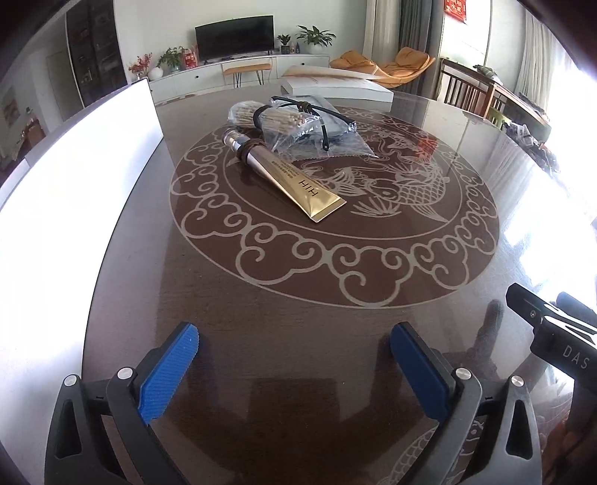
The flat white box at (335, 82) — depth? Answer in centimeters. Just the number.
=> 33.7
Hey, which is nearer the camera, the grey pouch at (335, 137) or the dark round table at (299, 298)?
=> dark round table
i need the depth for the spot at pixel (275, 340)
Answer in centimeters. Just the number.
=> 11.2
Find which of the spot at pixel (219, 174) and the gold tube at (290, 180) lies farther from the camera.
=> spot at pixel (219, 174)
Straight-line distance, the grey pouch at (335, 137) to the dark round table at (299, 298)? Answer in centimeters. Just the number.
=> 16.7
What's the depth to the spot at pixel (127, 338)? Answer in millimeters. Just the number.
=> 105
